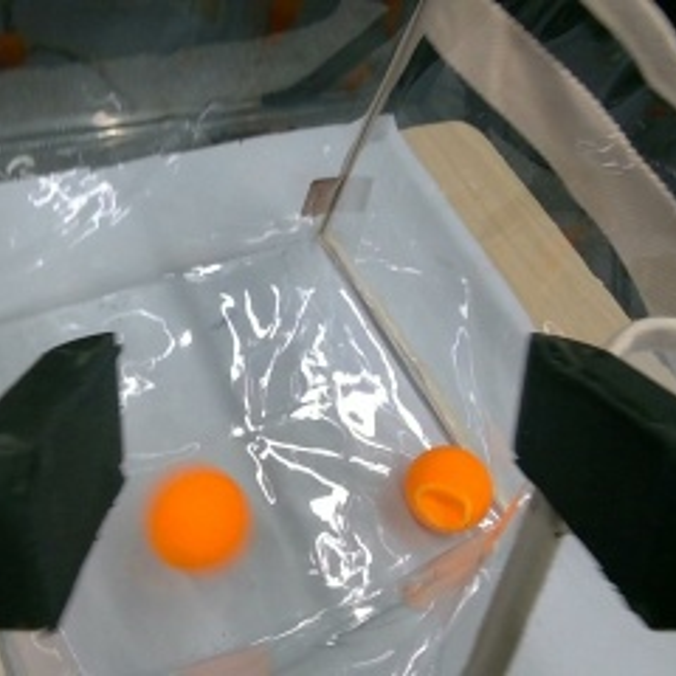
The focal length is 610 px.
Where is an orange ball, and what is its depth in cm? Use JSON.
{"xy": [446, 483], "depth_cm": 27.2}
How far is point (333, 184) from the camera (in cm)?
32.5
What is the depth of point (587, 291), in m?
0.40
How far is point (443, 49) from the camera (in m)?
0.23
